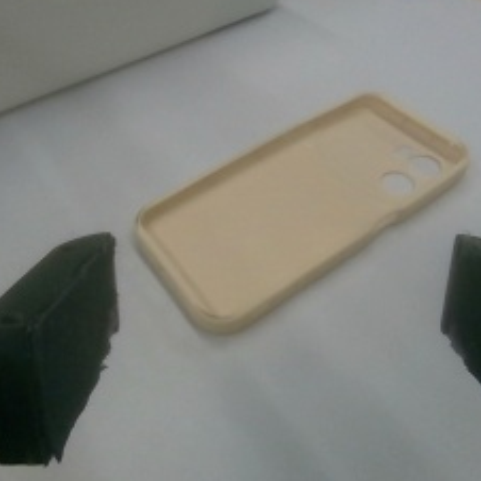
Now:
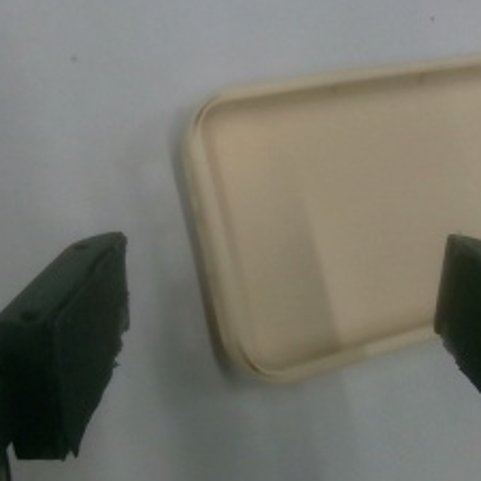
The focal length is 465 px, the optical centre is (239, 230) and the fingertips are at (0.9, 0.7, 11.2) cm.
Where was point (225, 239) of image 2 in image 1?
[180, 273]
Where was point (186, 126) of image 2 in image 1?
[134, 229]
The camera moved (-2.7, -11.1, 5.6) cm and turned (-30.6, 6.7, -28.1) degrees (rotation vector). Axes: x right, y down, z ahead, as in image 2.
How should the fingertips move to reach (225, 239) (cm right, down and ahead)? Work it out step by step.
Match in image 1: (180, 273)
Lens distortion: small
With the camera's turn undone = (180, 273) rotated by (30.6, -6.7, 28.1) degrees = (166, -36)
Parallax in y = -36 - 239 = -275 px
Pixels from centre = -36 - 230 = -266 px
Depth = (focal length * move down - pixels from centre * move ahead) / parallax = (465 * (-11.1) - (-266) * 5.6) / (-275) = (-5161.5 - (-1489.6)) / (-275) = -3671.9 / (-275) = 13.4 cm
Right of the camera = (x - centre x) * depth / focal length = (225 - 239) * 13.4 / 465 = -0.4 cm
Down from the camera = (y - centre y) * depth / focal length = (239 - 230) * 13.4 / 465 = 0.3 cm
From the fingertips = (right, down, depth) - fingertips = (-0.4, 0.3, 13.4) - (0.9, 0.7, 11.2) = (-1.3, -0.4, 2.2) cm
Between the fingers? no
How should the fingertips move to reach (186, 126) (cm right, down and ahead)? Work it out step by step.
Match in image 1: (134, 229)
Lens distortion: small
With the camera's turn undone = (134, 229) rotated by (30.6, -6.7, 28.1) degrees = (136, -123)
Parallax in y = -123 - 126 = -249 px
Pixels from centre = -123 - 230 = -353 px
Depth = (focal length * move down - pixels from centre * move ahead) / parallax = (465 * (-11.1) - (-353) * 5.6) / (-249) = (-5161.5 - (-1976.8)) / (-249) = -3184.7 / (-249) = 12.8 cm
Right of the camera = (x - centre x) * depth / focal length = (186 - 239) * 12.8 / 465 = -1.5 cm
Down from the camera = (y - centre y) * depth / focal length = (126 - 230) * 12.8 / 465 = -2.9 cm
From the fingertips = (right, down, depth) - fingertips = (-1.5, -2.9, 12.8) - (0.9, 0.7, 11.2) = (-2.4, -3.6, 1.6) cm
Between the fingers? no
